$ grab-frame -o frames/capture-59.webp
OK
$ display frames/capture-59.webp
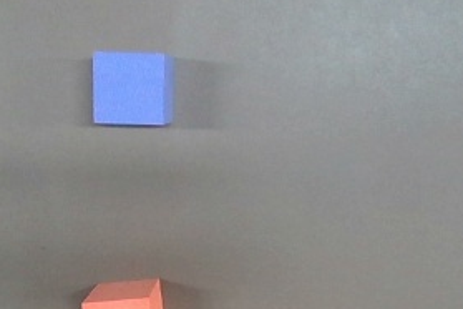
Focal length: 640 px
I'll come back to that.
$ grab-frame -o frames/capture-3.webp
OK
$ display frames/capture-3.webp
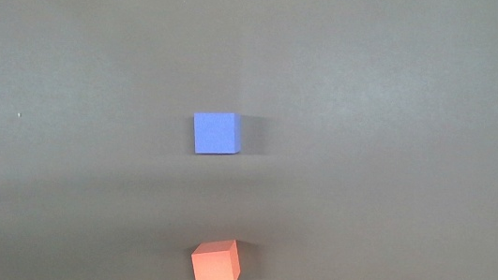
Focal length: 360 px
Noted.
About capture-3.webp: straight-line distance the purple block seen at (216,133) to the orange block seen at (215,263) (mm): 206
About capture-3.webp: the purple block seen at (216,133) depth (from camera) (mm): 541
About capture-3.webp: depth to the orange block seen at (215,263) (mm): 579
